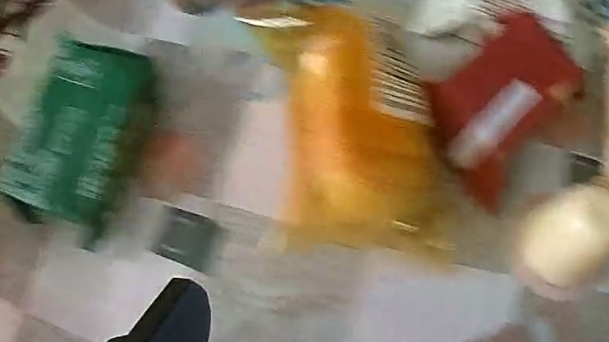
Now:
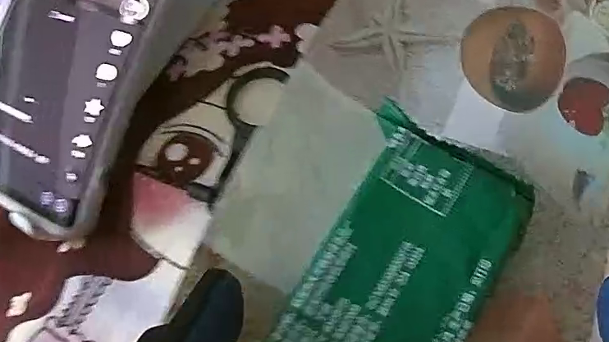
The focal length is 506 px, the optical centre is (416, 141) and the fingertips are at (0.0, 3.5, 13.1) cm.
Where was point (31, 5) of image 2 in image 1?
out of view
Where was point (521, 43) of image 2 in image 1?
out of view
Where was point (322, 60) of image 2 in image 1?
out of view
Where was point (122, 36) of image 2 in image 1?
out of view
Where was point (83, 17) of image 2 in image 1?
out of view
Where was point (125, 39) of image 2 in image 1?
out of view
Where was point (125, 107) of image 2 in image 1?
out of view
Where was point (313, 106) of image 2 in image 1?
[59, 24]
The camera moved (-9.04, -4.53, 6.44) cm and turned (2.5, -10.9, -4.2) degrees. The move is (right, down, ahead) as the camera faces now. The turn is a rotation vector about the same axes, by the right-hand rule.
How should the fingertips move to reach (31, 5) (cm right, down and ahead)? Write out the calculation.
Match in image 1: out of view, so can't triangulate
Estimated depth ~ 13.6 cm
Right of the camera ~ -13.6 cm
Down from the camera ~ -4.8 cm
From the fingertips = (right, down, depth) - fingertips = (-13.6, -4.8, 13.6) - (0.0, 3.5, 13.1) = (-13.6, -8.3, 0.5) cm
Between the fingers? no
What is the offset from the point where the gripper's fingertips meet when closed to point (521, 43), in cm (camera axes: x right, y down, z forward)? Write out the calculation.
Match in image 1: out of view, so can't triangulate
Estimated depth ~ 18.8 cm
Right of the camera = (x - centre x) * depth / focal length = (521 - 416) * 18.8 / 506 = 3.9 cm
Down from the camera = (y - centre y) * depth / focal length = (43 - 141) * 18.8 / 506 = -3.6 cm
From the fingertips = (right, down, depth) - fingertips = (3.9, -3.6, 18.8) - (0.0, 3.5, 13.1) = (3.9, -7.1, 5.7) cm
Between the fingers? no
